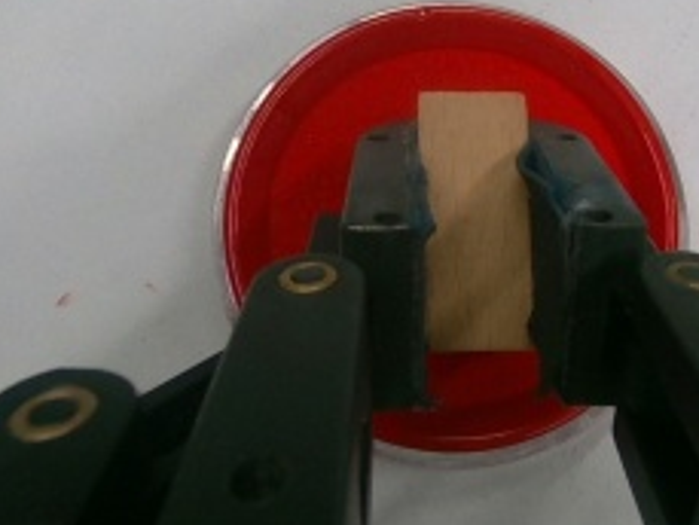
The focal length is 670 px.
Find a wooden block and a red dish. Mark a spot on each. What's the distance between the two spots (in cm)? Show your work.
Wooden block: pixel (471, 123), depth ≈ 9.6 cm
Red dish: pixel (450, 47), depth ≈ 11.8 cm
Offset in the image plane ≈ 1.7 cm
Depth offset = 11.8 − 9.6 = 2.2 cm
Total distance = √(offset in the image plane² + depth offset²) = √(1.7² + 2.2²) = 2.8 cm
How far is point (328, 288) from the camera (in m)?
0.075
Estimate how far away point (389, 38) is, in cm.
11.6
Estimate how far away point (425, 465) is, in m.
0.116
